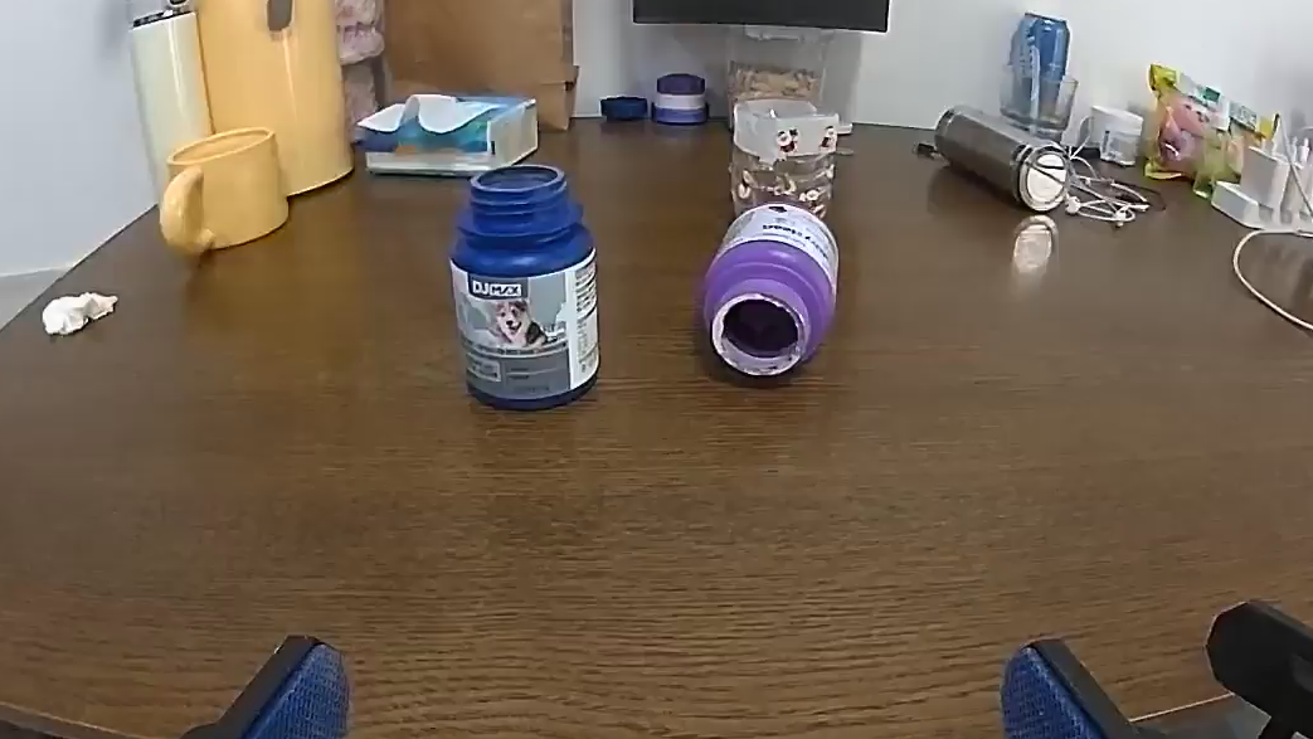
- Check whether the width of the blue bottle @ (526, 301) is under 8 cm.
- yes
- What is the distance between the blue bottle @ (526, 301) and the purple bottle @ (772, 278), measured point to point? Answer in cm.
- It's about 11 cm.
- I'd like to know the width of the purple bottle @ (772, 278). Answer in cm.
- Just about 6 cm.
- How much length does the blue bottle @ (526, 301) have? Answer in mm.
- It measures roughly 107 mm.
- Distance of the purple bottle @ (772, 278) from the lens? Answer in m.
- The purple bottle @ (772, 278) sits about 0.34 m away.
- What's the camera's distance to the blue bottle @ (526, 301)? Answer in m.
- Close to 0.31 m.
